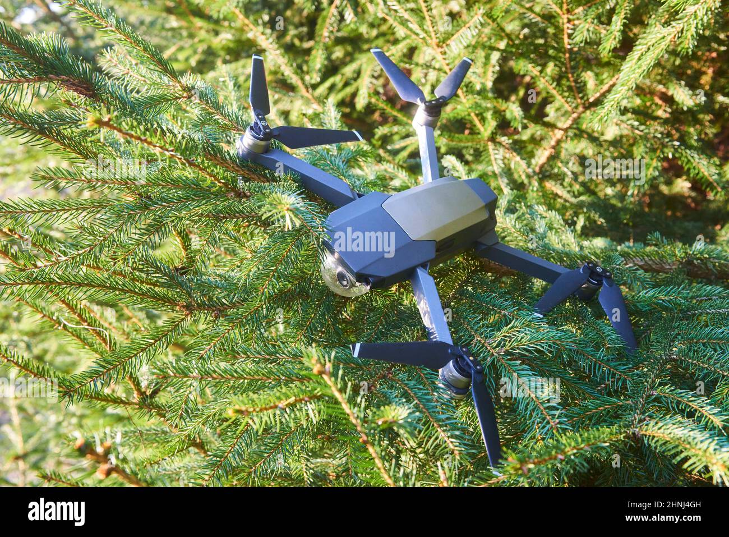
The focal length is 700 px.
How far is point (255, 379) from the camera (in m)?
0.543
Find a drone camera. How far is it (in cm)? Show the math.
Location: (340, 277)
Opposite edges: (321, 261), (363, 294)
Span in the image = sqrt((363 - 321)^2 + (294 - 261)^2) = 53 px
Physical span: about 4.6 cm
Distance from the camera = focal length * physical span / span in the image = 700 * 4.6 / 53 = 60.8 cm
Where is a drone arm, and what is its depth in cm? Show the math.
Location: (305, 174)
Opposite edges: (241, 147), (355, 198)
Span in the image = sqrt((355 - 241)^2 + (198 - 147)^2) = 125 px
Physical span: about 11.5 cm
Distance from the camera = focal length * physical span / span in the image = 700 * 11.5 / 125 = 64.4 cm
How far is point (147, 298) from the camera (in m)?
0.620
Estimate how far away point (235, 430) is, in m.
0.567
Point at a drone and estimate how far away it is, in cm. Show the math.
Location: (418, 238)
Opposite edges: (252, 74), (633, 349)
Span in the image = sqrt((633 - 252)^2 + (349 - 74)^2) = 470 px
Physical span: about 42.2 cm
Distance from the camera = focal length * physical span / span in the image = 700 * 42.2 / 470 = 62.9 cm
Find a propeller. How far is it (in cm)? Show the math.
Location: (440, 361)
Opposite edges: (354, 344), (500, 443)
Span in the image = sqrt((500 - 354)^2 + (443 - 344)^2) = 176 px
Physical span: about 13.7 cm
Distance from the camera = focal length * physical span / span in the image = 700 * 13.7 / 176 = 54.5 cm
